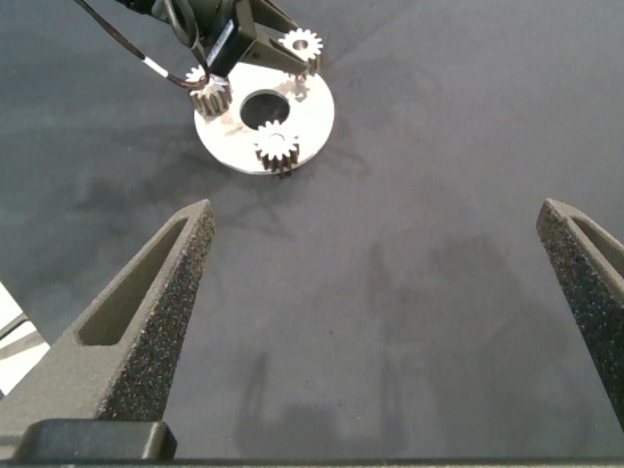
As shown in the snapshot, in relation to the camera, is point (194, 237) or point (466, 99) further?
point (466, 99)

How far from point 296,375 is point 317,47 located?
29.1 cm

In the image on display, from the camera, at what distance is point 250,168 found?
411mm

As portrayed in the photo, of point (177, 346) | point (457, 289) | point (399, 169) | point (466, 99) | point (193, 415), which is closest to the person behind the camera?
point (177, 346)

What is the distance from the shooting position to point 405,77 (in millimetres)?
455

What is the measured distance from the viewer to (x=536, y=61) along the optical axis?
0.46m

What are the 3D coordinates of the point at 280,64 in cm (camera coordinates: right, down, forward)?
(-2.7, -14.9, 38.0)

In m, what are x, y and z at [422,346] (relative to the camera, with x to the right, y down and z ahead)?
(0.094, 0.095, 0.360)

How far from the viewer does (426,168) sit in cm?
41.7

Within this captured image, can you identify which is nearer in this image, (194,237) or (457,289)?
(194,237)

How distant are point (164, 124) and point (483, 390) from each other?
38.7cm

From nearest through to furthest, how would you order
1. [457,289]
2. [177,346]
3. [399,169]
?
[177,346] < [457,289] < [399,169]

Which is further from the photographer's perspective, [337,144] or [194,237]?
[337,144]

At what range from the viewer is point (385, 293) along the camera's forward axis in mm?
376

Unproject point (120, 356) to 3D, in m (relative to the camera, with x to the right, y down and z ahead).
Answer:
(-0.033, 0.021, 0.076)

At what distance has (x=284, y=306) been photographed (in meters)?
0.38

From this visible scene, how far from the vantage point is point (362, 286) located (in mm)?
379

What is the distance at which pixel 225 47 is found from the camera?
33.4 centimetres

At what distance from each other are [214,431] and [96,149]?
28.8 cm

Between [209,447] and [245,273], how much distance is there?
14.1cm

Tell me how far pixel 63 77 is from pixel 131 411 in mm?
492

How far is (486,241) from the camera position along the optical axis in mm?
389

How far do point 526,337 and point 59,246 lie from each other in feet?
1.38
